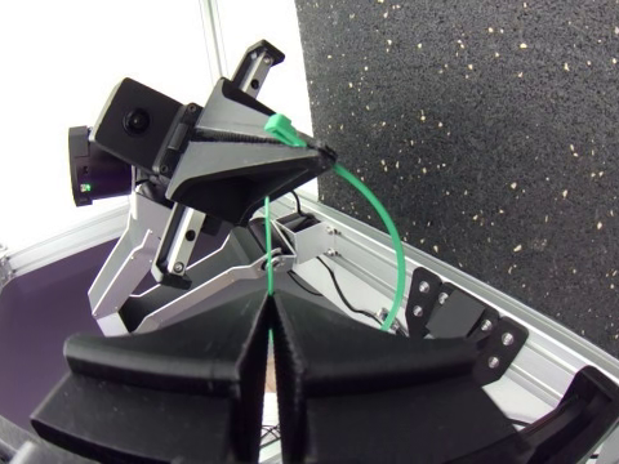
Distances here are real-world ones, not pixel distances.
**Question:** Tell me the distance between point (43, 273) and point (325, 99). Answer in a sentence.
**Answer:** It comes to 80.8 inches.

**Question:** How much further from the lens than point (277, 160) is point (138, 328)? Tell me briefly.
**Answer:** by 9.1 inches

**Question:** what's the real distance point (277, 160) to point (138, 328)
Tell me briefly.
**Answer:** Just about 13.9 inches.

